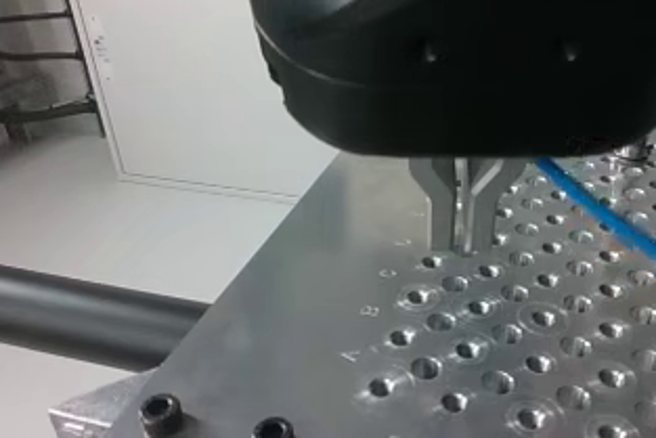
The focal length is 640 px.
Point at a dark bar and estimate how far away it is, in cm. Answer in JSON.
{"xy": [97, 323], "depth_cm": 24.1}
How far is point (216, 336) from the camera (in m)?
0.190
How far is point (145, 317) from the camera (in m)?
0.240
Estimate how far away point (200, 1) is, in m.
1.346
